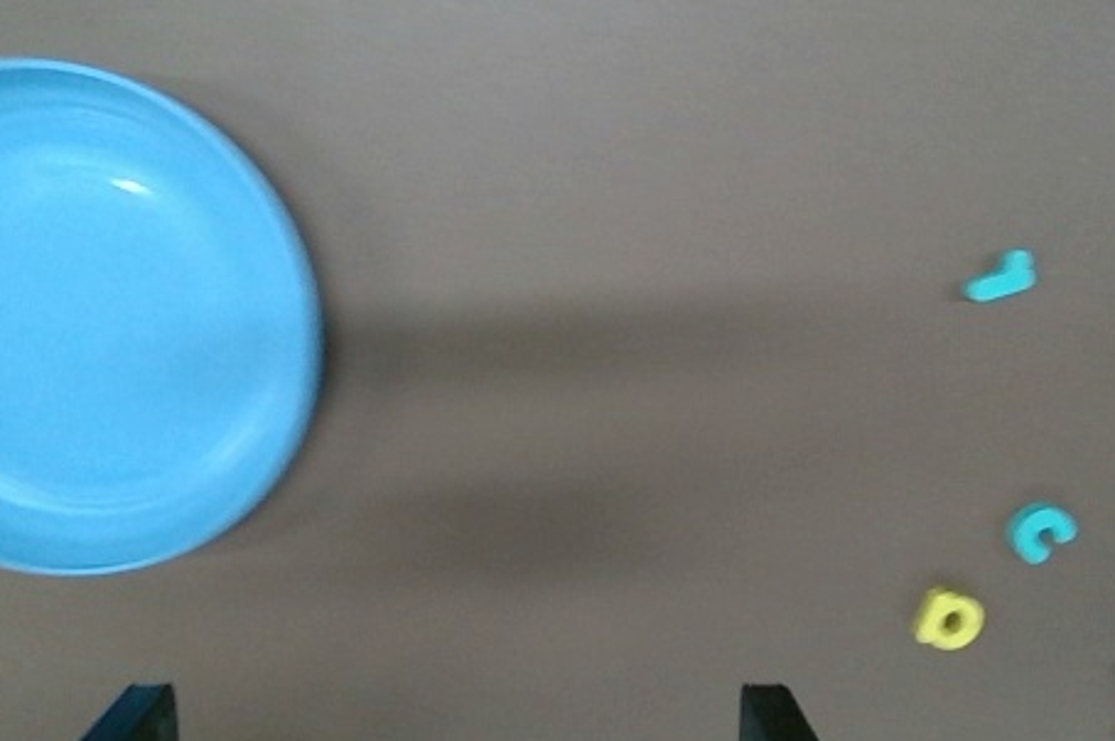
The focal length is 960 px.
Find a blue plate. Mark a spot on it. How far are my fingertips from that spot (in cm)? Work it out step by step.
Where the fingertips would meet: pixel (461, 704), depth ≈ 16.4 cm
Blue plate: pixel (47, 310), depth ≈ 37.4 cm
Forward = object depth − fingertip depth = 37.4 − 16.4 = 21.0 cm
Right of the fingertips ≈ -17.7 cm
Down from the fingertips ≈ -7.6 cm
Total distance = √(forward² + right² + down²) = √(21.0² + (-17.7)² + (-7.6)²) = 28.5 cm
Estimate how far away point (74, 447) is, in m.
0.385
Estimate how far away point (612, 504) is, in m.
0.404
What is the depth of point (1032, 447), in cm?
40.5
